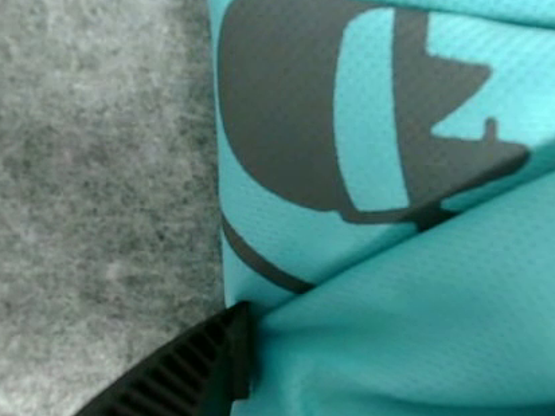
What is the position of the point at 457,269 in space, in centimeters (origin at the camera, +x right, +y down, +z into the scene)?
(2.7, 0.9, 8.9)

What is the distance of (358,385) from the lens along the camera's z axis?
107 millimetres

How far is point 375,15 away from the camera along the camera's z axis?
0.284 feet

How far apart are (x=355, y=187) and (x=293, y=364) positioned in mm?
36

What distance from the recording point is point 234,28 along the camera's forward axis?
0.093m

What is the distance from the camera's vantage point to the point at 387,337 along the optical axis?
0.332 ft

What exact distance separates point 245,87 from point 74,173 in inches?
1.61

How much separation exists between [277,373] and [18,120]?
6.7 centimetres

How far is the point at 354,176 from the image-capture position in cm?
9.3

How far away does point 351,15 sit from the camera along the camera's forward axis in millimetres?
87

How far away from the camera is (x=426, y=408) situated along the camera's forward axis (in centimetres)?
10.7

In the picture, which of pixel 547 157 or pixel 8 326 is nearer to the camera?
pixel 547 157

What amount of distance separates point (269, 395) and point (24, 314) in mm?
52

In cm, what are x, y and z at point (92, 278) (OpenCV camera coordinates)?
(-3.7, 1.4, 12.0)

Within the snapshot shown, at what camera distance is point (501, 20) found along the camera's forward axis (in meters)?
0.087

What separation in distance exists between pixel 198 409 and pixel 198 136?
0.159 feet

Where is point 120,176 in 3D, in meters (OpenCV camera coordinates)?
(-0.030, -0.006, 0.115)

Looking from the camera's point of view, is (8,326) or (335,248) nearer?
(335,248)

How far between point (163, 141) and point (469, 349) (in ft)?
0.212

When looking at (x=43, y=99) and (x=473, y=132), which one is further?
(x=43, y=99)

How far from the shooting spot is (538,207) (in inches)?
3.33
